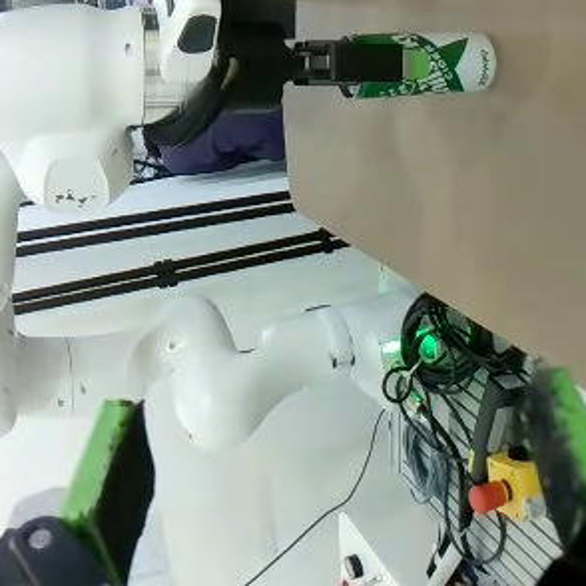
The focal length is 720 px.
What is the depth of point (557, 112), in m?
0.542
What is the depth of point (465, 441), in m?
0.983
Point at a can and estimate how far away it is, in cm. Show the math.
Pixel: (441, 62)
Edge pixels: (419, 34), (419, 94)
Apparent size = 94 - 34 = 60 px
True size ≈ 4.9 cm
Distance from the camera = focal length · true size / apparent size = 720 · 4.9 / 60 = 58.8 cm
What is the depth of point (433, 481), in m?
1.091
